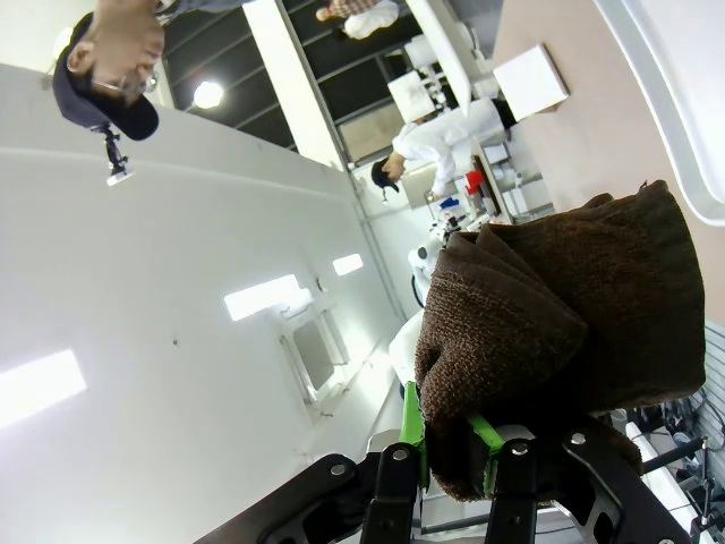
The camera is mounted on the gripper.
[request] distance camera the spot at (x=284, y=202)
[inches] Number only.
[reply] 159.8
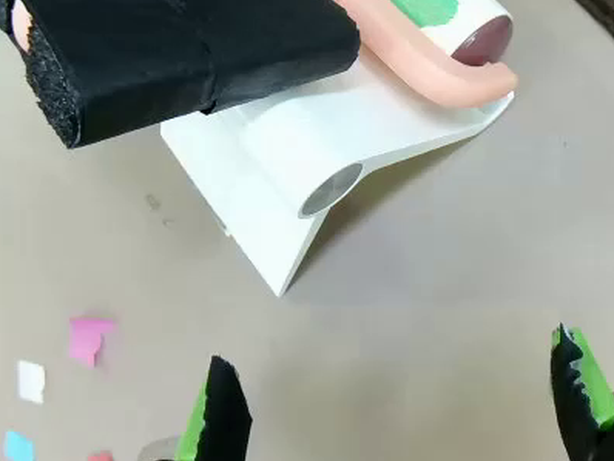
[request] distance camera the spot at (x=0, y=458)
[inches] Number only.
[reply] 11.2
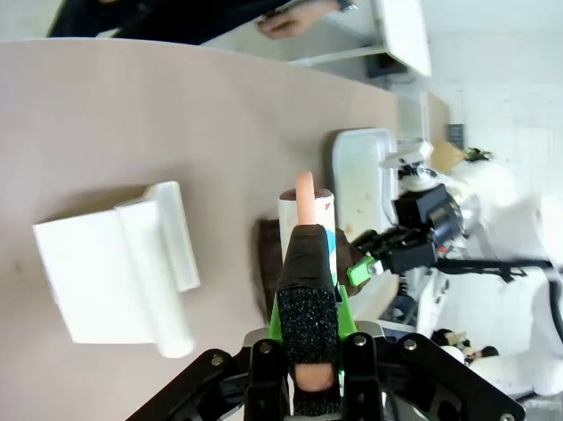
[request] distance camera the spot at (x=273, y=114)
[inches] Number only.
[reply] 16.1
